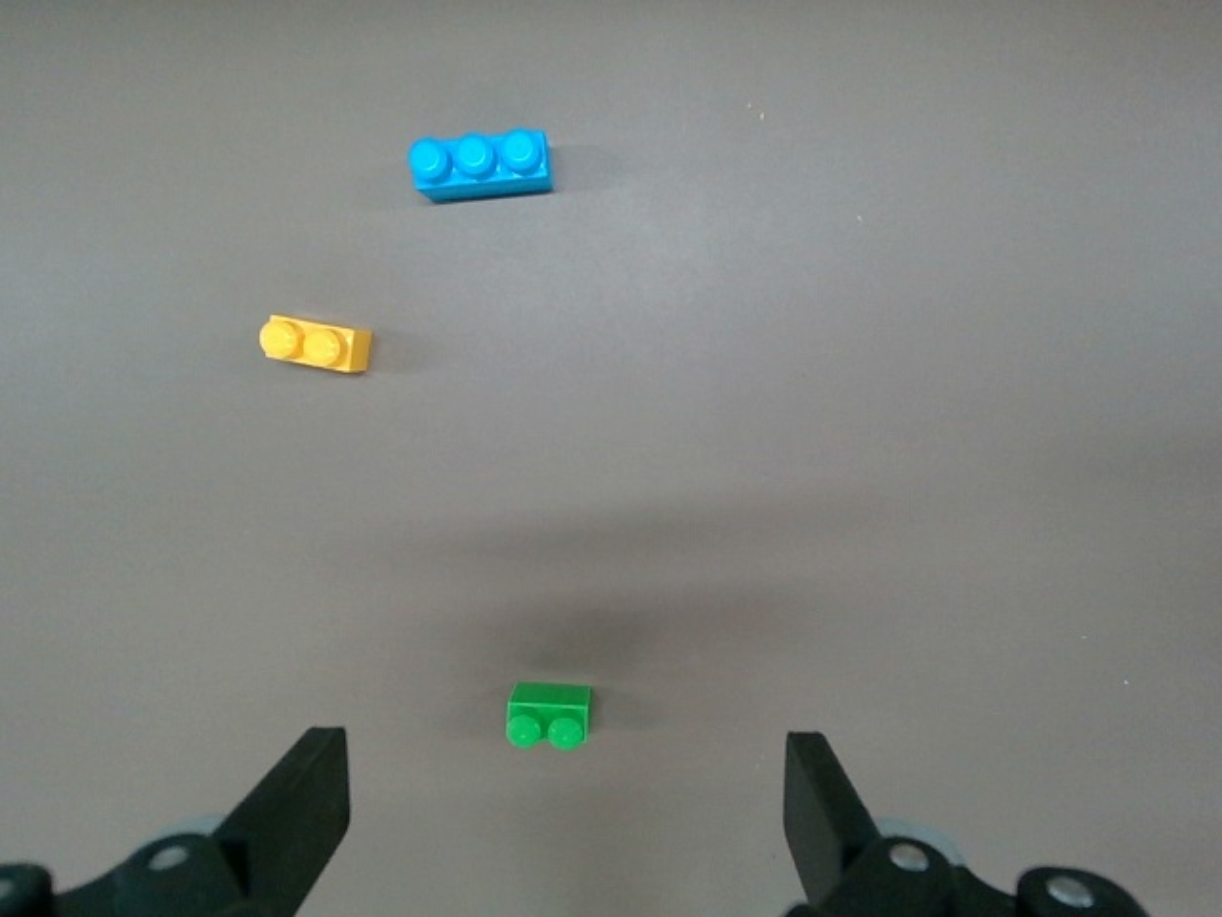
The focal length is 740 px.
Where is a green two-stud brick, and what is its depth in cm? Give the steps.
Pixel: (548, 717)
Opposite edges: (506, 714), (588, 717)
Apparent size = sqrt((588 - 506)^2 + (717 - 714)^2) = 82 px
True size: about 6.3 cm
Depth = focal length * true size / apparent size = 740 * 6.3 / 82 = 56.9 cm
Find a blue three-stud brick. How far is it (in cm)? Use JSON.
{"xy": [482, 161], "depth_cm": 49.7}
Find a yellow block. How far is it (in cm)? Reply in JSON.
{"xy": [319, 344], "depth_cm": 52.9}
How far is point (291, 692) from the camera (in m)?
0.615
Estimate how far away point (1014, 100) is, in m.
0.535
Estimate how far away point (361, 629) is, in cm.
60.5
